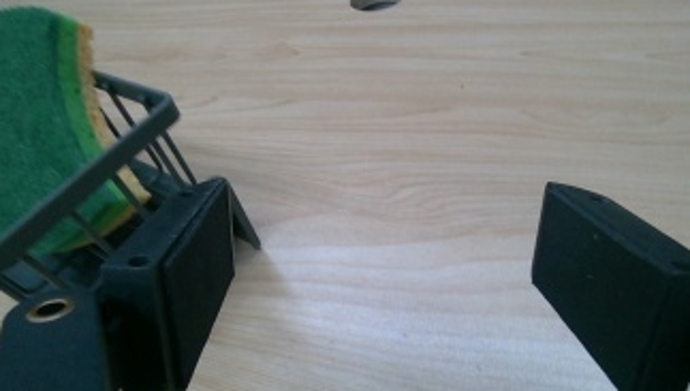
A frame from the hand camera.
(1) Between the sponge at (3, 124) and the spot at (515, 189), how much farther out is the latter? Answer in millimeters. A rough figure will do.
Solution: 62
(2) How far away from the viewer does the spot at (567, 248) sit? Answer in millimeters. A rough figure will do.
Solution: 89
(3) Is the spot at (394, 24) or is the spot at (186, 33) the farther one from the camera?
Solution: spot at (186, 33)
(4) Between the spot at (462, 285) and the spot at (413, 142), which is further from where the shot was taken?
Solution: spot at (413, 142)
